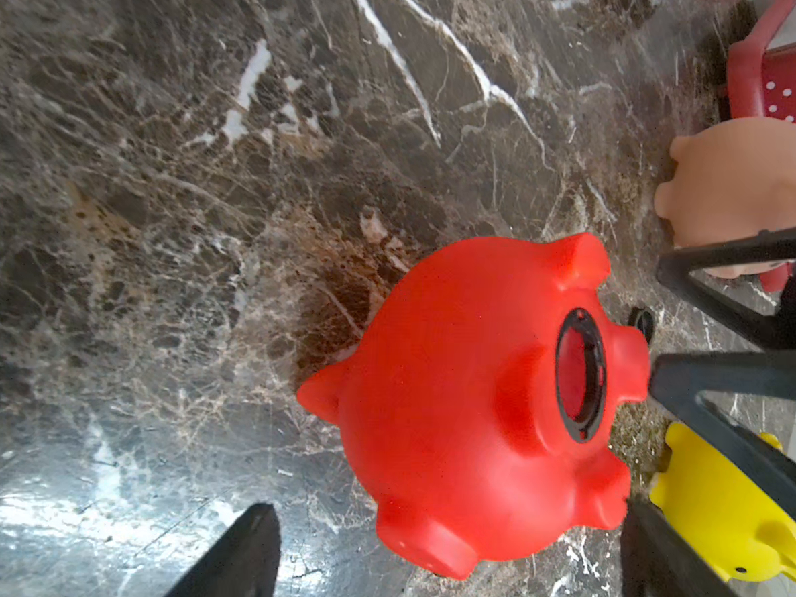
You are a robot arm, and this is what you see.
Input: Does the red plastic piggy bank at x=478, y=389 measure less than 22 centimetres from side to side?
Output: Yes.
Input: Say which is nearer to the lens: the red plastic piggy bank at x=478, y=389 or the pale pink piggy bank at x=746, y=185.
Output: The red plastic piggy bank.
